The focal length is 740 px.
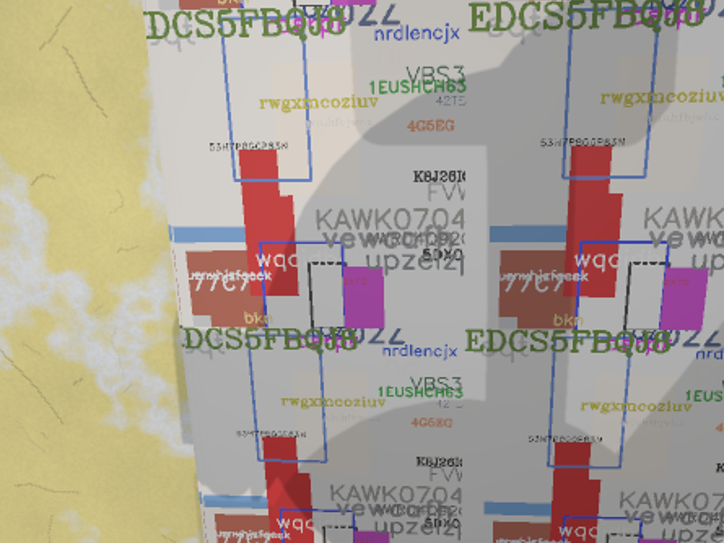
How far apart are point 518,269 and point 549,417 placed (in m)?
0.03

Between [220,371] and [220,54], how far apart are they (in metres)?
0.06

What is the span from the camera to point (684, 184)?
0.418 feet

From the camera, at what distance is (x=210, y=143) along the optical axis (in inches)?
5.24

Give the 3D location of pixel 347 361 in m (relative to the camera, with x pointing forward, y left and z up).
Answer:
(0.145, 0.003, -0.017)

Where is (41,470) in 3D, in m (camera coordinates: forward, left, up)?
(0.174, 0.074, -0.046)

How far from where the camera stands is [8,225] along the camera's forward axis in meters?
0.15

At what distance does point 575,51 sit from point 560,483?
8.4 cm

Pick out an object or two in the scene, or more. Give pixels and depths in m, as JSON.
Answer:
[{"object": "book", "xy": [514, 267], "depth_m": 0.135}]

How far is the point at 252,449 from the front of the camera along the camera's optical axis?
6.05 inches

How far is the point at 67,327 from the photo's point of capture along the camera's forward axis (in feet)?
0.53

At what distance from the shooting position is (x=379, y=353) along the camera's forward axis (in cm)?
14.4

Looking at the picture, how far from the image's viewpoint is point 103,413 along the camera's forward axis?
16.7 centimetres

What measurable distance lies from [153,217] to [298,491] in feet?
0.21

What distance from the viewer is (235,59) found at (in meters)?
0.13
